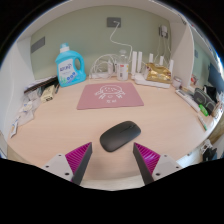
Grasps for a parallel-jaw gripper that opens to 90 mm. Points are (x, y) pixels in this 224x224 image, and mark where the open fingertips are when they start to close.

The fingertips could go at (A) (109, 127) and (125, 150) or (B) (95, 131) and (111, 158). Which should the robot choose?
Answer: A

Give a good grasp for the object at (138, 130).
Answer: [[111, 126], [129, 147]]

